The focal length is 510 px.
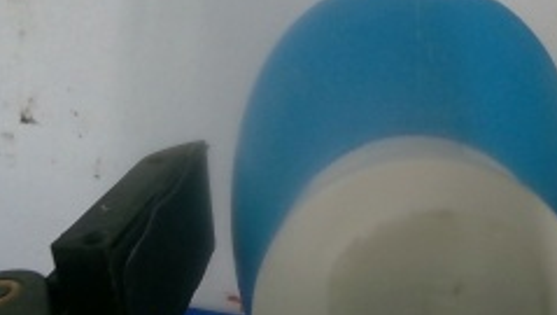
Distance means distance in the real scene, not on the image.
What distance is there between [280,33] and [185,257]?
0.153m

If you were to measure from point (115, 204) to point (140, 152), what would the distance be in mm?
176

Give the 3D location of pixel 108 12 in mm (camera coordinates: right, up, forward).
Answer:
(-77, 66, 239)

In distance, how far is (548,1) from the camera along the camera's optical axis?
8.01 inches

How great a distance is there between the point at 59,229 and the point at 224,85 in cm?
11.4

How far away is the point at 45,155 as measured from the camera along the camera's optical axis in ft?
0.859

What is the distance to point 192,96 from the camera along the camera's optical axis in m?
0.242

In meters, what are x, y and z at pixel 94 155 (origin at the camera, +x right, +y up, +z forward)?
(-0.088, 0.002, 0.257)

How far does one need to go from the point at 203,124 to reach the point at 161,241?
164 millimetres

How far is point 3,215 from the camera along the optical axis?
274 millimetres

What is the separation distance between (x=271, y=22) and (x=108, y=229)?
0.556 feet

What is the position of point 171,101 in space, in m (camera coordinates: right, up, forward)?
(-0.049, 0.026, 0.244)

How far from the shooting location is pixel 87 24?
24.2cm

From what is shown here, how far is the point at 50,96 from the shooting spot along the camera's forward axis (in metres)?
0.254

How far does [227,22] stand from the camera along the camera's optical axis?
230 mm

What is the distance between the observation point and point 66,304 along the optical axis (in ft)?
0.238

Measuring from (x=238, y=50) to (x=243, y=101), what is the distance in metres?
0.024

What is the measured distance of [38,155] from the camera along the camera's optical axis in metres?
0.263
